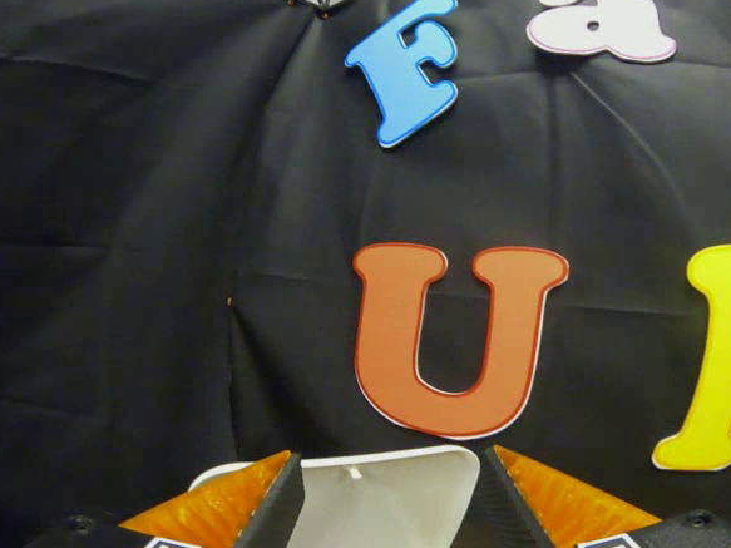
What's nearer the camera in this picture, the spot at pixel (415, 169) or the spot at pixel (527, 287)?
the spot at pixel (527, 287)
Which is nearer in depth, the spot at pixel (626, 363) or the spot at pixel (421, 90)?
the spot at pixel (626, 363)
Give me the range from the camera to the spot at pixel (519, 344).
around 45.5 cm
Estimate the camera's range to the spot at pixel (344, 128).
around 68.4 cm
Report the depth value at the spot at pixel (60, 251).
around 55.6 cm
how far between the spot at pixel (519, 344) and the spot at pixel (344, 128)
around 51.2 cm
